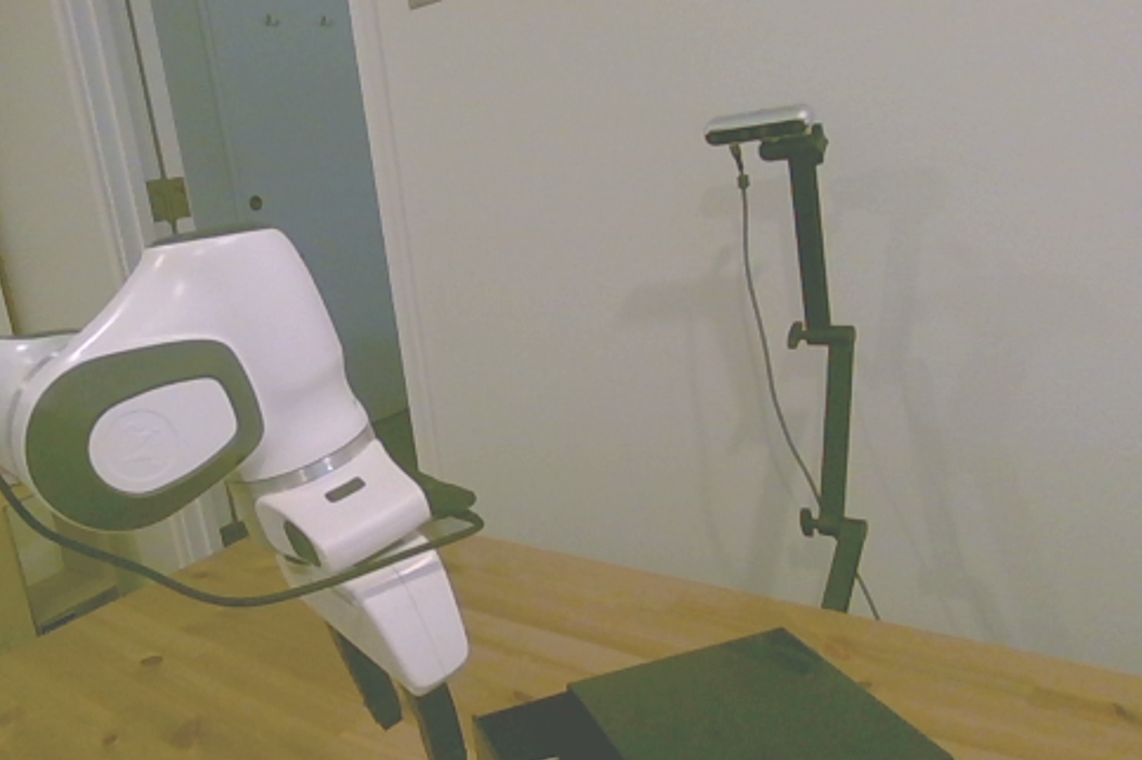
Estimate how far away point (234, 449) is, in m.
0.457
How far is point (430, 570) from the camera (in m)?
0.479
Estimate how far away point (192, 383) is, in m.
0.441
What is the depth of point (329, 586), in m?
0.545
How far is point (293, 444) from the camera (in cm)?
49.3
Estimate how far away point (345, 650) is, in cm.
61.2
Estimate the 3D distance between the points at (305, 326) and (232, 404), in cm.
6.1
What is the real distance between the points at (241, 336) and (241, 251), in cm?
4.3
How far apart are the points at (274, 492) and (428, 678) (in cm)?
12.7
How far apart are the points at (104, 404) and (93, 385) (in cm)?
1.1
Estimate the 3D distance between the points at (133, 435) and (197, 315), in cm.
6.9
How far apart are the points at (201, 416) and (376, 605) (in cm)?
12.7
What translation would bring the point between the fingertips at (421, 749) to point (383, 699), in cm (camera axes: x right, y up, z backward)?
-2.7, 2.3, -2.8
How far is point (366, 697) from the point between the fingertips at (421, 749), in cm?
5.1
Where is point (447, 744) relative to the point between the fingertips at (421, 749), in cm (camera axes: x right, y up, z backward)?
1.8, 2.3, 5.3
